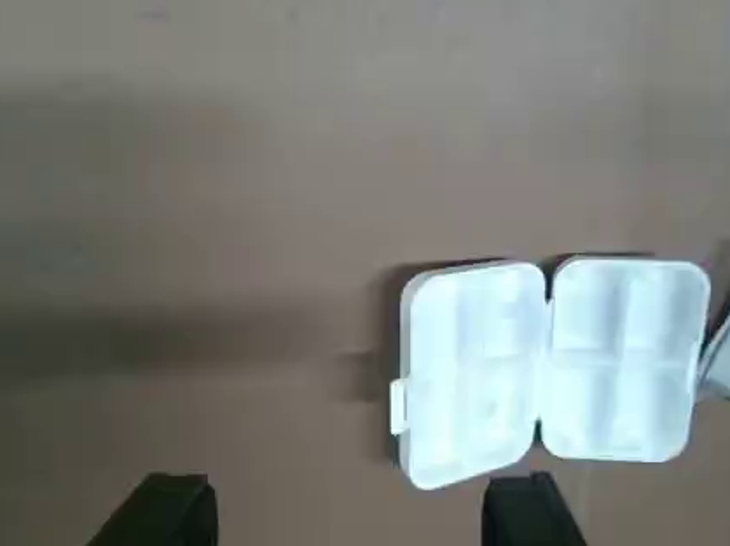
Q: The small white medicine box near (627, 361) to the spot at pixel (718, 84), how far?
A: ~0.147 m
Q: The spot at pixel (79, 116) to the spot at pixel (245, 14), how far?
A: ~0.081 m
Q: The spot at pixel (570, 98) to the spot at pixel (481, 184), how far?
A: ~0.058 m
